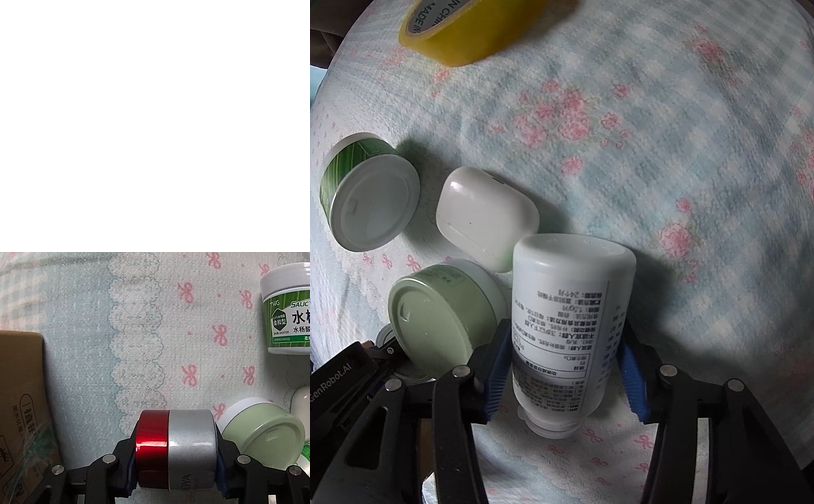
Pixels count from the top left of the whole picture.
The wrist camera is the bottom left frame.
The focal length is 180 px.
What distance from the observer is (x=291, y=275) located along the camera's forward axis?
0.216 feet

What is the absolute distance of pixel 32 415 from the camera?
110 millimetres

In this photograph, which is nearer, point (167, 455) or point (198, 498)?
point (167, 455)

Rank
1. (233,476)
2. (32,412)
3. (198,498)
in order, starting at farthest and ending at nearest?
(198,498) → (32,412) → (233,476)

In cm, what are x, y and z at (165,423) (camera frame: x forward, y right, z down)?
(9.2, 0.6, 2.4)

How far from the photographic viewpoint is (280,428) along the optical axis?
91mm

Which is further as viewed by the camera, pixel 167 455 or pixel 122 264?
pixel 122 264

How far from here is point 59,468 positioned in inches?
2.78

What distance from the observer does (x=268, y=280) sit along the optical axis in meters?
0.083

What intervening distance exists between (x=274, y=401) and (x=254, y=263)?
0.119 metres

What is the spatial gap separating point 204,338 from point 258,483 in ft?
0.319

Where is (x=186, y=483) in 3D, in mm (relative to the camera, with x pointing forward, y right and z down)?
(81, 15, 56)

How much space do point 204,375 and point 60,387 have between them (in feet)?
0.371

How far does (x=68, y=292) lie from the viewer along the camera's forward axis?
0.116 meters

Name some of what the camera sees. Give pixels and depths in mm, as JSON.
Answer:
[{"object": "bedspread", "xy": [119, 291], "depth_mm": 116}, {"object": "red-and-silver jar", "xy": [176, 450], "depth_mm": 81}]

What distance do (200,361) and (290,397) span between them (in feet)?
0.300

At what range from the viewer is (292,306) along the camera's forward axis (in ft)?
0.234

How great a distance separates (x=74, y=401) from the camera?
0.432ft
